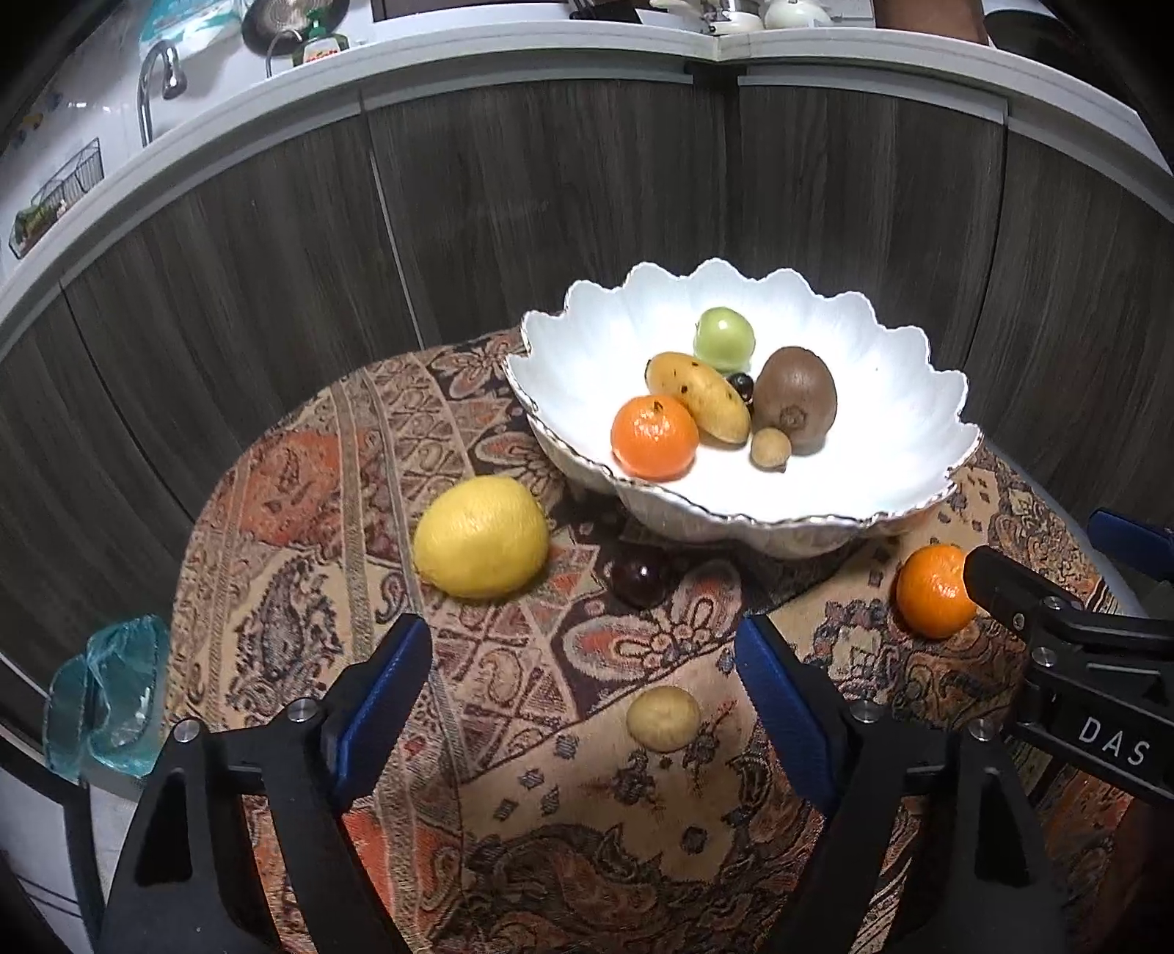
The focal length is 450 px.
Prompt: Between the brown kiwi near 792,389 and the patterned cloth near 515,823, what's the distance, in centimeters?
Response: about 24.9 cm

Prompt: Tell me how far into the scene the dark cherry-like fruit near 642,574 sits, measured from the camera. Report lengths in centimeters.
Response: about 19.3 cm

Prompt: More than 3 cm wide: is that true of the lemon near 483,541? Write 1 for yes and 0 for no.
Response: 1

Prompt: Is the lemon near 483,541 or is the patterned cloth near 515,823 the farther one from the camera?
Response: the lemon

